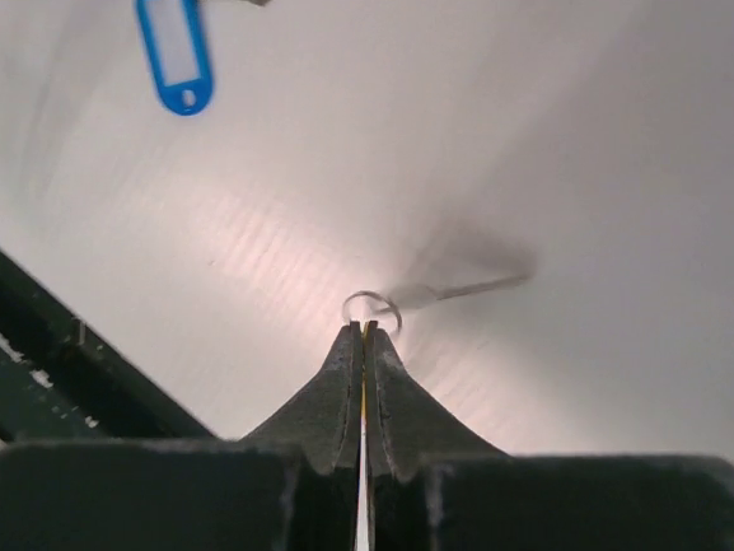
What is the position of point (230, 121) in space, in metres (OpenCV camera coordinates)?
(-0.049, -0.056, 0.198)

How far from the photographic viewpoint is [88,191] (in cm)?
22.1

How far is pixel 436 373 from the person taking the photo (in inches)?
7.65

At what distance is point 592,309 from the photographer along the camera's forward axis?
0.576 ft

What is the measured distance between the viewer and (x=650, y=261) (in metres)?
0.168

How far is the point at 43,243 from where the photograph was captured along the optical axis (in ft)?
0.764

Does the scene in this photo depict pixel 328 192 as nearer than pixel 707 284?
No

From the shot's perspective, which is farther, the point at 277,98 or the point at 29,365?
the point at 29,365

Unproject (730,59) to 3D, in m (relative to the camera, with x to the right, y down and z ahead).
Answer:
(0.102, -0.061, 0.152)

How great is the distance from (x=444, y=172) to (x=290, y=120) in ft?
0.187

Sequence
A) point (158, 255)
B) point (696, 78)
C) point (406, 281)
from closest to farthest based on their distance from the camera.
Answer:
point (696, 78)
point (406, 281)
point (158, 255)

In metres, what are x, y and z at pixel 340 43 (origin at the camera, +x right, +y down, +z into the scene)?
(-0.009, -0.077, 0.182)

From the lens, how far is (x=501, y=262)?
0.181 m

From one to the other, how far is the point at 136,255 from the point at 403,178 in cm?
11.4

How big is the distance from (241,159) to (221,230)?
0.092ft

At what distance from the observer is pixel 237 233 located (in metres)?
0.206

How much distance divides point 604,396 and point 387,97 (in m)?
0.122

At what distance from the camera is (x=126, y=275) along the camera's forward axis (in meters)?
0.224

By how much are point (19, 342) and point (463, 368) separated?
0.659 feet

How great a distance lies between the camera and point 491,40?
6.64 inches

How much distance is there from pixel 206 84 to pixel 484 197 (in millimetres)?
106

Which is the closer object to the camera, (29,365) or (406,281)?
(406,281)

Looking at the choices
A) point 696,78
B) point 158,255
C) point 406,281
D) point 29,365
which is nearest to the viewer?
point 696,78
